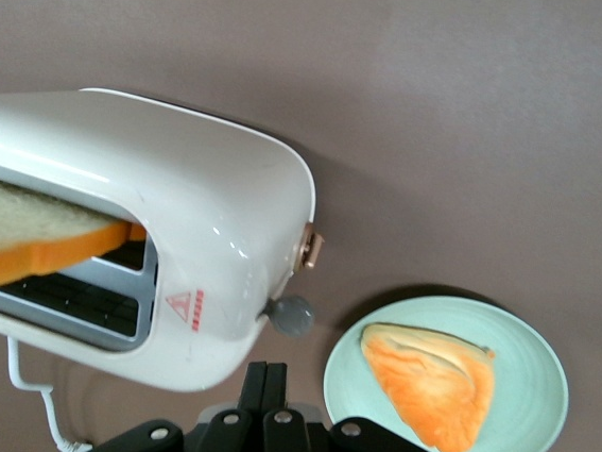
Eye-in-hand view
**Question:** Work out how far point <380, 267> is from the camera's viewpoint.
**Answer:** 35 centimeters

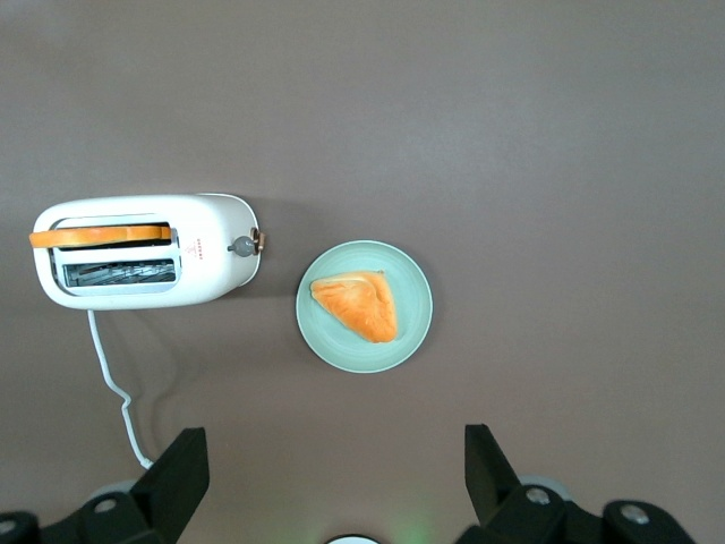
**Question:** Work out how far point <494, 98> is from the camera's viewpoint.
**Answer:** 62 centimeters

